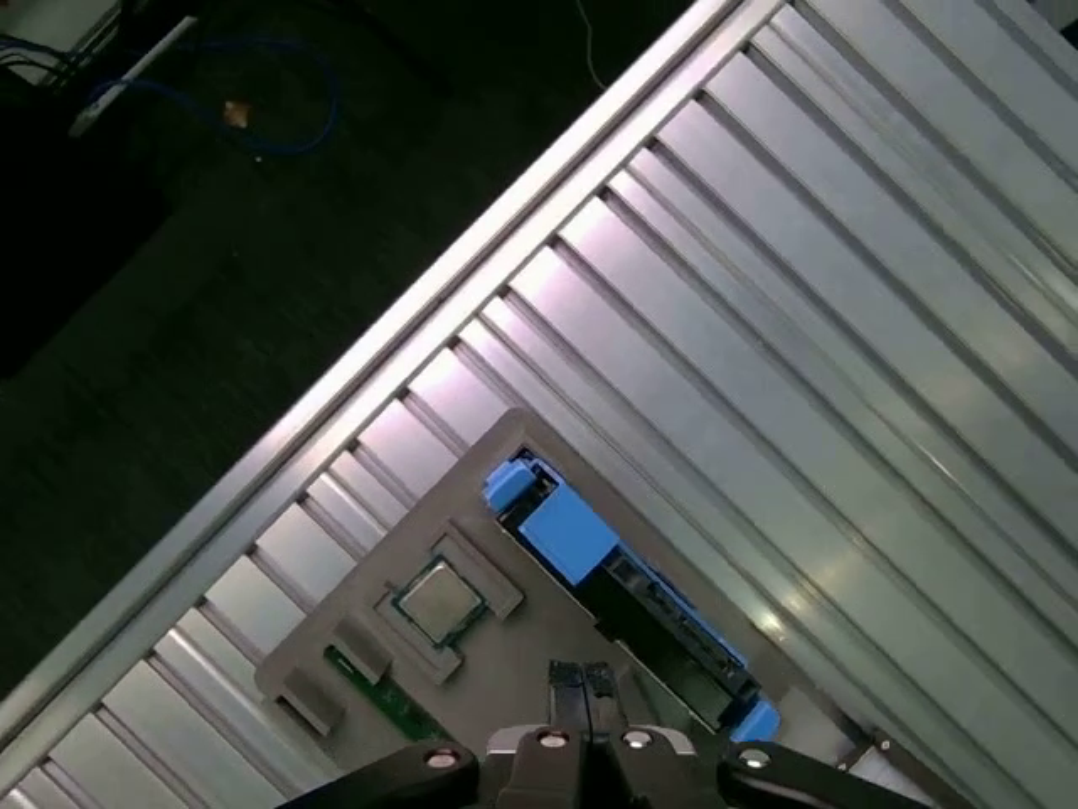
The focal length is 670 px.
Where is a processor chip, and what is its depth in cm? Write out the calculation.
Location: (440, 602)
Edges: (416, 579), (465, 628)
Size in pixels = sqrt((465 - 416)^2 + (628 - 579)^2) = 69 px
True size ≈ 3.6 cm
Distance from the camera = focal length * true size / size in pixels = 670 * 3.6 / 69 = 35.0 cm
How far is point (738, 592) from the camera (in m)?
0.370
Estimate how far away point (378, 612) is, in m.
0.347
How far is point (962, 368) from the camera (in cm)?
37.6
